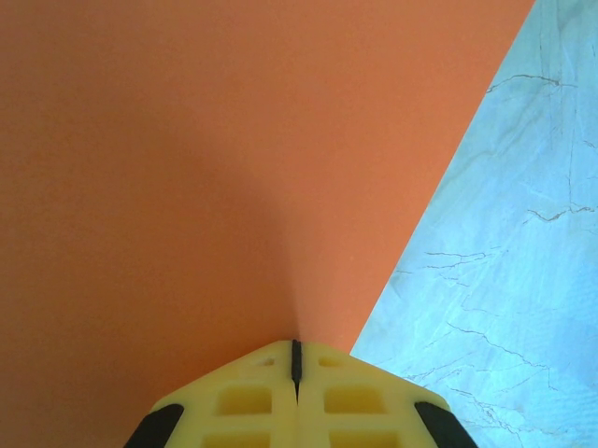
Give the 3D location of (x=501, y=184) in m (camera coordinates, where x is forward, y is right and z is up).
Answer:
(0.122, 0.069, 0.014)

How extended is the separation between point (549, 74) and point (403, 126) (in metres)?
0.068

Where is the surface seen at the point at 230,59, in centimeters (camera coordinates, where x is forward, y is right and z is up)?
(6.8, -1.2, 3.1)

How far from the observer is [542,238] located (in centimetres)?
14.6

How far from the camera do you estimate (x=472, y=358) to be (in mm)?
143

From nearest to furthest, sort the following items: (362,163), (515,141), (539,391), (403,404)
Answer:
1. (403,404)
2. (362,163)
3. (515,141)
4. (539,391)

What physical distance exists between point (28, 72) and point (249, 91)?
3.5 centimetres

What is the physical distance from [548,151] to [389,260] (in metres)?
0.081

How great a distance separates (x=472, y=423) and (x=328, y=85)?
0.158 metres

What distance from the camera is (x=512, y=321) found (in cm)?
15.2

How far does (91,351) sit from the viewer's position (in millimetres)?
69

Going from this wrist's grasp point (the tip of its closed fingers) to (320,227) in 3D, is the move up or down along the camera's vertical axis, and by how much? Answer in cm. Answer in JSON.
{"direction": "up", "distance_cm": 3.5}

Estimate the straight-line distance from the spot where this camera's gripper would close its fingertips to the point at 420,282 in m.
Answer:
0.047

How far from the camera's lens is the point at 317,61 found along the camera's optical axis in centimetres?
7.6

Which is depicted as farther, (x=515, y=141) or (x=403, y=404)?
(x=515, y=141)

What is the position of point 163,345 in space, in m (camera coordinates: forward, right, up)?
(0.076, -0.027, -0.025)

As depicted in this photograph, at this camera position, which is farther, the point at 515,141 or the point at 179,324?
the point at 515,141

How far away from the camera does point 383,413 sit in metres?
0.063

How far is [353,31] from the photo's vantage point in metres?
0.079

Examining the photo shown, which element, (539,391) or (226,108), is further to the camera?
(539,391)

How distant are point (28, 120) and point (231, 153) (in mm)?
33

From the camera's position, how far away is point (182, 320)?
0.252ft

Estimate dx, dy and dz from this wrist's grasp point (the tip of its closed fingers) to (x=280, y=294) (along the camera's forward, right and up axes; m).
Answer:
(-0.006, -0.004, 0.019)

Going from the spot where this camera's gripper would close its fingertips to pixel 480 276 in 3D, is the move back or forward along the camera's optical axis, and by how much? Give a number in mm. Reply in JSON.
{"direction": "forward", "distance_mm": 38}

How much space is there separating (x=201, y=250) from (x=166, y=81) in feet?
0.106

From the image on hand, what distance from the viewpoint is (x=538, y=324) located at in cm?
16.6

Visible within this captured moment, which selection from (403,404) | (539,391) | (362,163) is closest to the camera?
(403,404)
